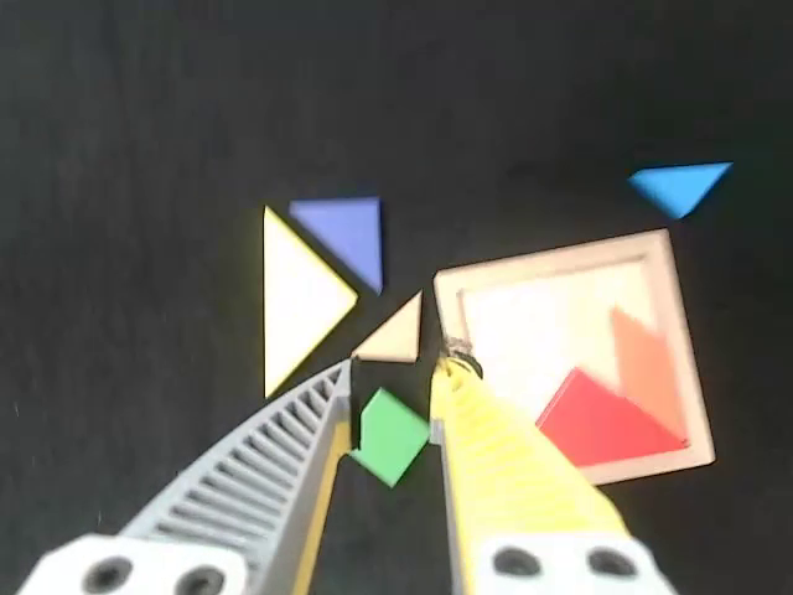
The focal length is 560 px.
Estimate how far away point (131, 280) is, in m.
0.31
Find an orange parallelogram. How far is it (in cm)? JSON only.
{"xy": [643, 358], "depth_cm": 28.9}
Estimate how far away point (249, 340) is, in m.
0.30
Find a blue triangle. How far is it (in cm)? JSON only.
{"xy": [678, 185], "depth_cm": 29.3}
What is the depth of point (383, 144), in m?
0.31
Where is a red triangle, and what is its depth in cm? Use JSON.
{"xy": [601, 422], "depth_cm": 28.5}
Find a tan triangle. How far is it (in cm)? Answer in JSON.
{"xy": [397, 335], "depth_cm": 29.2}
